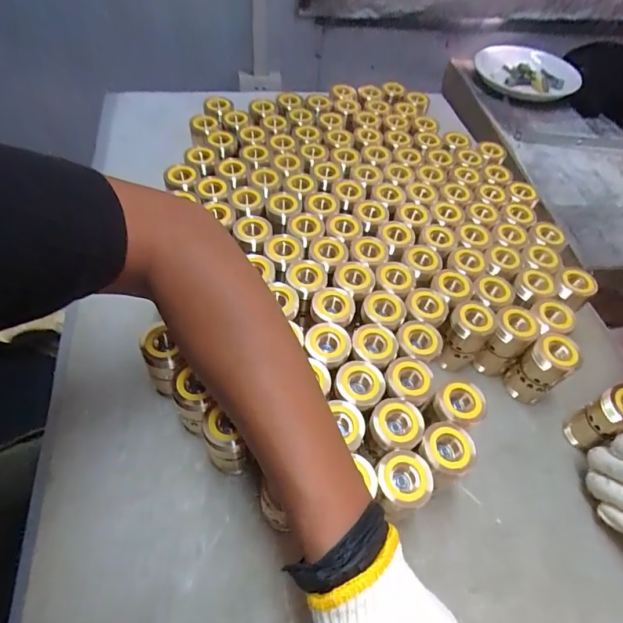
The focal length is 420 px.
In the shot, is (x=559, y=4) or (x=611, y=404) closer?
(x=611, y=404)

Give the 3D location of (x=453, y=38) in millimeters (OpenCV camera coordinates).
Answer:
(330, -633, 969)

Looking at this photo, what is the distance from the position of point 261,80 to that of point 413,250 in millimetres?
582

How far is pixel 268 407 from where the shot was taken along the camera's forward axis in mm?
227

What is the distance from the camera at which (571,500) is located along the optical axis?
37.2 centimetres

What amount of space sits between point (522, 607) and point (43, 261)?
1.348 feet

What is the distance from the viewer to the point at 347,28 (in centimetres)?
81.1

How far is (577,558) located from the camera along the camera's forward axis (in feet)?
1.129

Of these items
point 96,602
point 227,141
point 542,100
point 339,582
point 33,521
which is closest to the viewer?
point 339,582

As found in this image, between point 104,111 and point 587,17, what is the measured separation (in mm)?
1146

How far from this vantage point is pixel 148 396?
1.261ft

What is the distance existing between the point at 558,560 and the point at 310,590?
0.255 meters

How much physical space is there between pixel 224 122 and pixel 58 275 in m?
0.381

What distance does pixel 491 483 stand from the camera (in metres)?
0.371

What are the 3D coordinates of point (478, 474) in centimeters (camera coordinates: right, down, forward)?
(14.9, 14.5, 37.3)

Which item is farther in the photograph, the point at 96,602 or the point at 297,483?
the point at 96,602

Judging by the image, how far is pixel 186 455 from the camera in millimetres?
358

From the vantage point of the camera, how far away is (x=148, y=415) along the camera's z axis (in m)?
0.376

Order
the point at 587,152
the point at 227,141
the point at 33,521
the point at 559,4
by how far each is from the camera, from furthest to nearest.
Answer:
the point at 559,4
the point at 587,152
the point at 227,141
the point at 33,521

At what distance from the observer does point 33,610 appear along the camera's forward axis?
0.956 feet

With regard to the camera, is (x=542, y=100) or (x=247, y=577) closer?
(x=247, y=577)

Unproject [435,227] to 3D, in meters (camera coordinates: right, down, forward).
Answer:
(0.140, -0.095, 0.471)

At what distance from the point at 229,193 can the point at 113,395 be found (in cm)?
23.8
